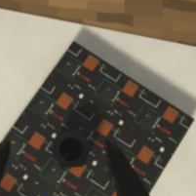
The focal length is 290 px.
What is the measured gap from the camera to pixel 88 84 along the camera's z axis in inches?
13.36

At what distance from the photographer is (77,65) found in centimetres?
34.3

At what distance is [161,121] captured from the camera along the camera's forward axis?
0.34 m

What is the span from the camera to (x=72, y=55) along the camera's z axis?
34.5 centimetres

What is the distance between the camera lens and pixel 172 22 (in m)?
0.38

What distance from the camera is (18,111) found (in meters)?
0.34
